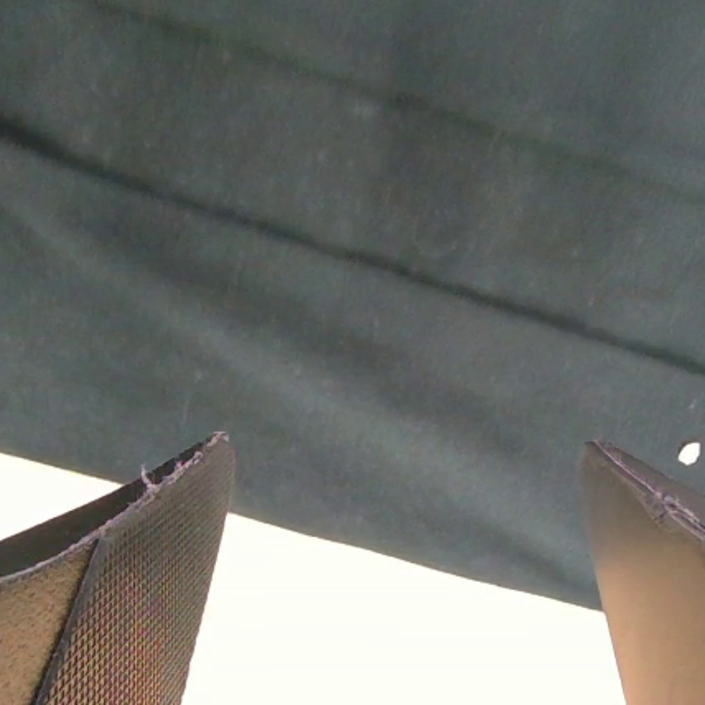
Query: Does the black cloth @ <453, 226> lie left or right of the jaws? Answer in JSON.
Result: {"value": "right"}
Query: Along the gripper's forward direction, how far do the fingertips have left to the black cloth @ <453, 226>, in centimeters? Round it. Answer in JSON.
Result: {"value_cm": 7}
